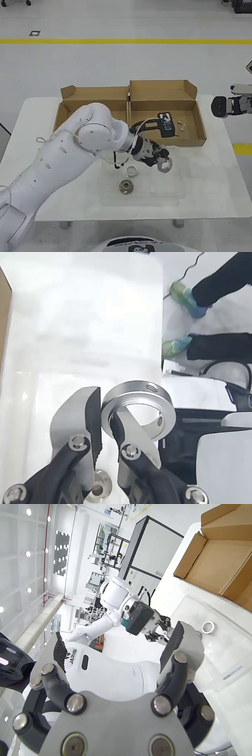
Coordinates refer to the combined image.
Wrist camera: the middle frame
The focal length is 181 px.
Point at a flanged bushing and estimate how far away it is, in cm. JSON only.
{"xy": [105, 484], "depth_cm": 30.1}
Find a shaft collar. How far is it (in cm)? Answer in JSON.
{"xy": [130, 391], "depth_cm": 11.3}
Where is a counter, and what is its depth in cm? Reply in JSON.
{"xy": [82, 336], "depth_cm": 33.0}
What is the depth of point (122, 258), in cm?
35.6
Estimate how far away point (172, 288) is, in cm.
111.3
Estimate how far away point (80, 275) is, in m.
0.337
